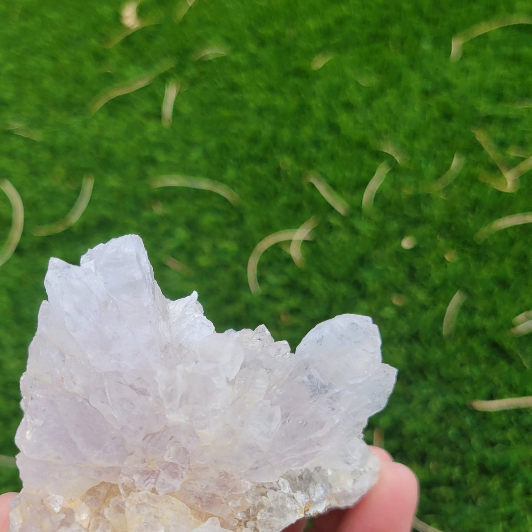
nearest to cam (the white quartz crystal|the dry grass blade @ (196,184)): The white quartz crystal.
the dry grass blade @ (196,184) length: 4 centimeters.
